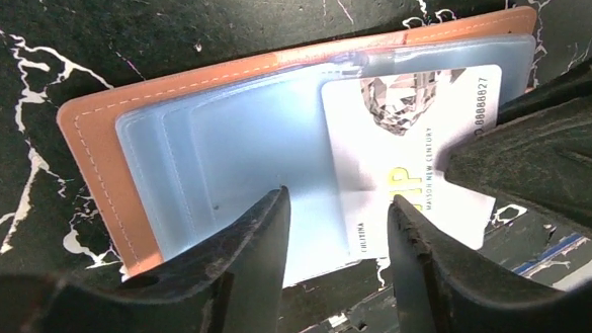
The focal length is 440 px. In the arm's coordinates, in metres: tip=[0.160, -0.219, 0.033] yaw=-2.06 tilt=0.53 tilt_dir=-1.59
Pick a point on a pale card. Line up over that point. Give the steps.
Pale card: pixel (397, 141)
Spot straight below the gripper: (331, 191)
Gap right in the image ≈ 0.019 m
Gap up in the image ≈ 0.022 m
Image right, in the arm's axes = (cos(yaw), sin(yaw)) = (cos(-2.06), sin(-2.06)) = (-0.470, -0.883)
Image up, in the arm's axes = (-sin(yaw), cos(yaw)) = (0.883, -0.470)
Move = gap right · image right + gap up · image up = 0.019 · (-0.470, -0.883) + 0.022 · (0.883, -0.470) = (0.010, -0.027) m
Target = tip + move = (0.160, -0.219) + (0.010, -0.027) = (0.170, -0.246) m
Distance to move = √(0.010² + (-0.027)²) = 0.029 m
Lined up before moving (within 0.02 m)? 0.029 ≥ 0.02, so no
